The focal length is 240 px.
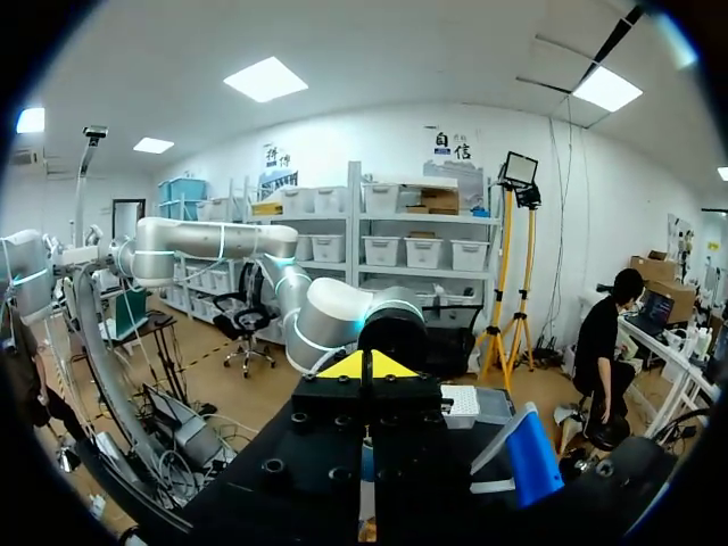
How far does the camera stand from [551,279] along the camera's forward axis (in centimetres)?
194.4

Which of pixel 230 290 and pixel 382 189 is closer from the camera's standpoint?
pixel 382 189

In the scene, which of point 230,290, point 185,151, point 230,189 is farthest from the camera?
point 185,151

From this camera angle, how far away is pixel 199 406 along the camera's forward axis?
1.23 m

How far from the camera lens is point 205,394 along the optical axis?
1406mm

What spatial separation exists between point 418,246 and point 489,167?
116.4 centimetres

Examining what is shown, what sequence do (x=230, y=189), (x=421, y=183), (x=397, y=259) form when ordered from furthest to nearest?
(x=230, y=189)
(x=397, y=259)
(x=421, y=183)

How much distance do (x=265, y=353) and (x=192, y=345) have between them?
97.2 cm

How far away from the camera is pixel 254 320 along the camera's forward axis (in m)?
1.85

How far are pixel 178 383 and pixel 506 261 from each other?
7.895 ft

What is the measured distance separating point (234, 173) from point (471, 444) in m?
3.60

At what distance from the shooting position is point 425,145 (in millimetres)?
2123

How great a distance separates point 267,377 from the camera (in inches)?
71.20

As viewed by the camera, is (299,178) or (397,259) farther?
(299,178)

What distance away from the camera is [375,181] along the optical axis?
1.83 metres

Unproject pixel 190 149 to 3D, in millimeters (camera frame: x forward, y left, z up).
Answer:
(2816, 2960, 1929)

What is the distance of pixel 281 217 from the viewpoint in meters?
2.05

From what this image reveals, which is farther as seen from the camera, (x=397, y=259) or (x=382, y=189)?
(x=397, y=259)

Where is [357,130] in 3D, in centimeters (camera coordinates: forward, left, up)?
(227.8, 11.7, 144.8)

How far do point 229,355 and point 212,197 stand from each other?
94.15 inches

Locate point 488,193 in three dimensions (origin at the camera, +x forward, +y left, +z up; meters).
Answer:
(1.997, -1.132, 0.678)

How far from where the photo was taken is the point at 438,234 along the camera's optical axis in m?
2.14

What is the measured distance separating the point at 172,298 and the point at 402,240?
371.5 cm
